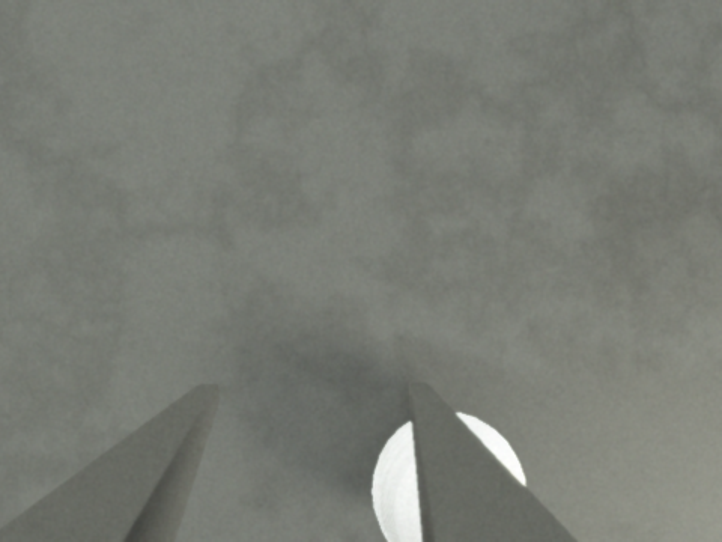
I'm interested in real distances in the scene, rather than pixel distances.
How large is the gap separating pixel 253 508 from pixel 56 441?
0.185 ft

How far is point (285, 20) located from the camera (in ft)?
0.516

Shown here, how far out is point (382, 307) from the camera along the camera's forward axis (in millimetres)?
157

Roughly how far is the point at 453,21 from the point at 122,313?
0.133 m

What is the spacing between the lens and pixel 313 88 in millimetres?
158

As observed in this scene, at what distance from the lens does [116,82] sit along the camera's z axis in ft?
0.494

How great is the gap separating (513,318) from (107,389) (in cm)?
12.0

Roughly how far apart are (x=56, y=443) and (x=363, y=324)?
3.53 inches

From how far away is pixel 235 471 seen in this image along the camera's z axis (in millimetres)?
150

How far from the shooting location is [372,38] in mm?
160

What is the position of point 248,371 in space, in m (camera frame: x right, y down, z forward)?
(-0.032, 0.029, 0.152)

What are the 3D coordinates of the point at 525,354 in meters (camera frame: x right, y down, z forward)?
(0.052, 0.026, 0.162)

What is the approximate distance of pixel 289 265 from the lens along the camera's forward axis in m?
0.154

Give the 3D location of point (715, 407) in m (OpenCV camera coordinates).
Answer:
(0.118, 0.045, 0.170)

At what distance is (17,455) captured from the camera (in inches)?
5.64

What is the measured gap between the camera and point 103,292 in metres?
0.148
